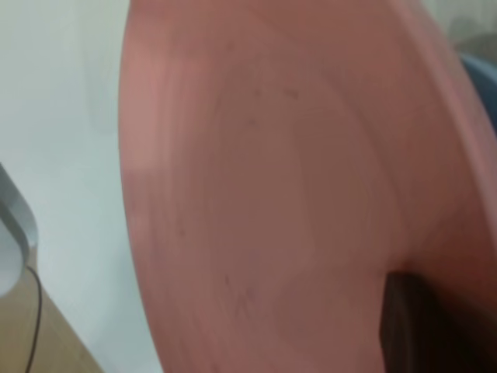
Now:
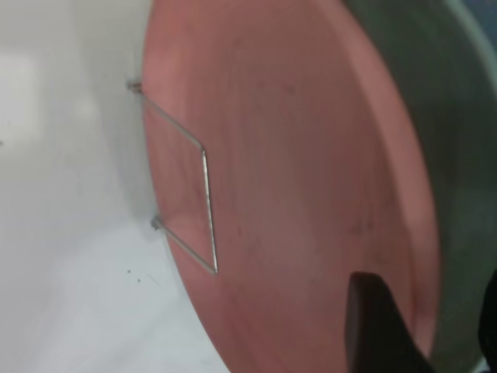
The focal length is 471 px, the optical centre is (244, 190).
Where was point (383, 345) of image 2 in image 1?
on the gripper
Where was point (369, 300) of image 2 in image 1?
on the gripper
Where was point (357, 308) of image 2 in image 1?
on the gripper
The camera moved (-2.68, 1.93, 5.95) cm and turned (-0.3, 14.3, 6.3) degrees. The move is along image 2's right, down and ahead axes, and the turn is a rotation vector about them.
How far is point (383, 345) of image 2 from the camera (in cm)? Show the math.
In image 1: it moves with the camera, so can't triangulate
Depth ~ 9.0 cm
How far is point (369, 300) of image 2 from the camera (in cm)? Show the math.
In image 1: it moves with the camera, so can't triangulate
Depth ~ 10.7 cm
